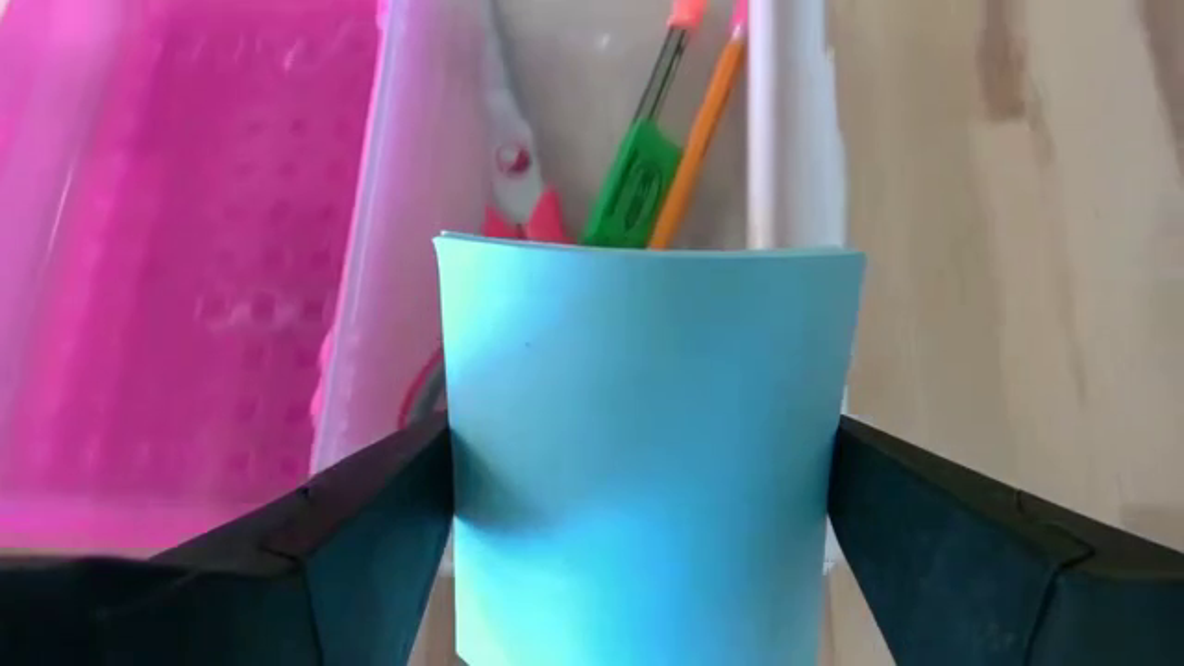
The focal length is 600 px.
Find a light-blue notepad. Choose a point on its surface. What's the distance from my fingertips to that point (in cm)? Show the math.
Where the fingertips would meet: pixel (652, 443), depth ≈ 11.0 cm
Light-blue notepad: pixel (648, 363), depth ≈ 7.8 cm
Ahead = object depth - fingertip depth = 7.8 - 11.0 = -3.2 cm
Right of the fingertips ≈ -0.3 cm
Down from the fingertips ≈ -1.6 cm
Straight-line distance = √(ahead² + right² + down²) = √((-3.2)² + (-0.3)² + (-1.6)²) = 3.6 cm
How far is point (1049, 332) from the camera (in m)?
0.171
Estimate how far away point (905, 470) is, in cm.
8.2
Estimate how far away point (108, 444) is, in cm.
17.9
